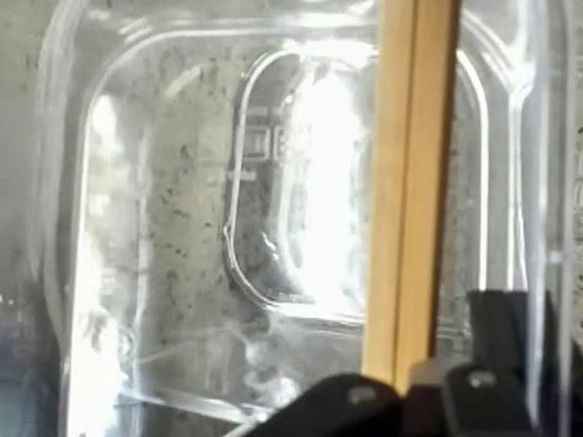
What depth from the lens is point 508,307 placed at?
0.146 m

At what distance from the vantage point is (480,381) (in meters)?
0.124

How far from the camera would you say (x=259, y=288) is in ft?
0.967

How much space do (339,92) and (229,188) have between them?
53mm

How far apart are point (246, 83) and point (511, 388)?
0.195 metres

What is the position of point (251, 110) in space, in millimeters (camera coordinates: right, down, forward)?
(-14, -38, 296)

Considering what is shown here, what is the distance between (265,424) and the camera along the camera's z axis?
11.5cm

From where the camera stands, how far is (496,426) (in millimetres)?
109

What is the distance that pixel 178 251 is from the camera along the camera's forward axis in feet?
1.009

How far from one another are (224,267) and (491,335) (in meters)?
0.171

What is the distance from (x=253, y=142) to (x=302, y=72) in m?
0.030

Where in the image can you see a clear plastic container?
(145, 145)

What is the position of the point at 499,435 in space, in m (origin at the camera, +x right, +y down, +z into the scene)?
(0.027, 0.028, 0.103)

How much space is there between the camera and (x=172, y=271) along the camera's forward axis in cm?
30.9

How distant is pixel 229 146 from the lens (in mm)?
299
